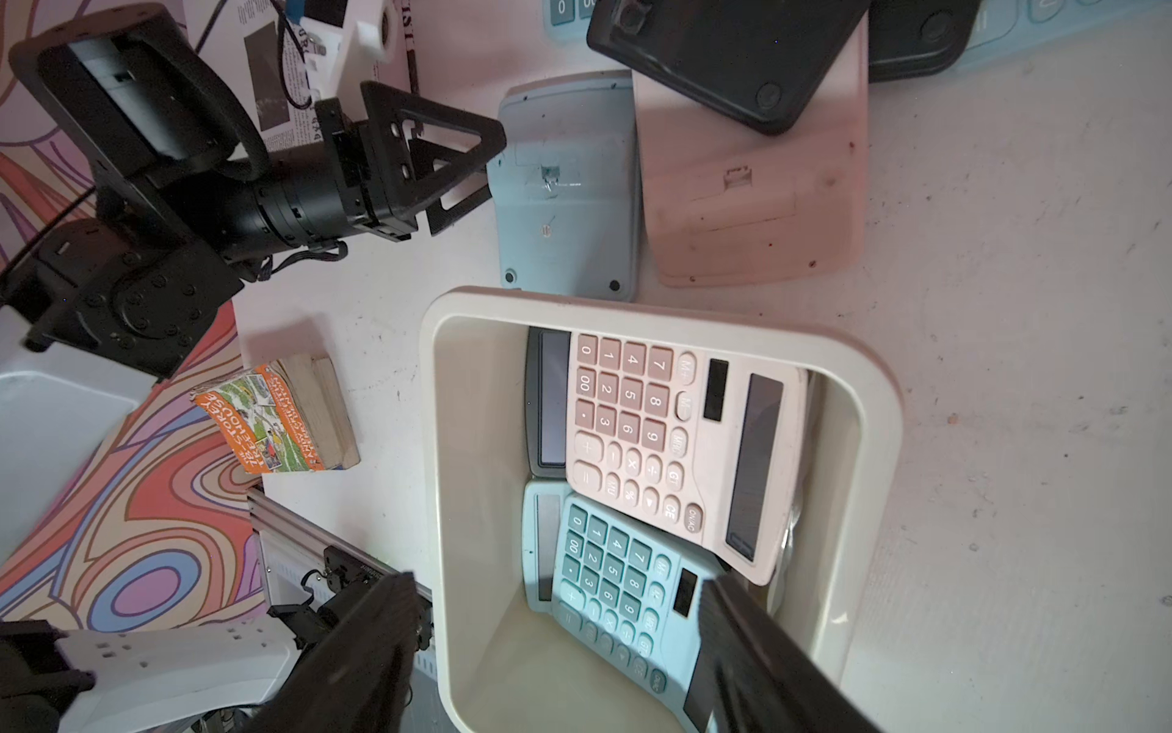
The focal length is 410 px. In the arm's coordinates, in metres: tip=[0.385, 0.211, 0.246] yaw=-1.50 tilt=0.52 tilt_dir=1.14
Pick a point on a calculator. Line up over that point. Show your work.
Calculator: pixel (685, 423)
Going straight down, the gripper lands at: (696, 402)
Offset right in the image ≈ -0.006 m
Offset up in the image ≈ -0.013 m
Image right, in the arm's axes = (cos(yaw), sin(yaw)) = (cos(-1.50), sin(-1.50)) = (0.071, -0.997)
Image up, in the arm's axes = (-sin(yaw), cos(yaw)) = (0.997, 0.071)
Move = offset right × image right + offset up × image up = -0.006 × (0.071, -0.997) + (-0.013) × (0.997, 0.071) = (-0.013, 0.005) m
New position = tip + move = (0.385, 0.211) + (-0.013, 0.005) = (0.372, 0.216) m
Distance to move = √((-0.013)² + 0.005²) = 0.014 m
Lined up to begin with (within 0.02 m)? 0.014 < 0.02, so yes
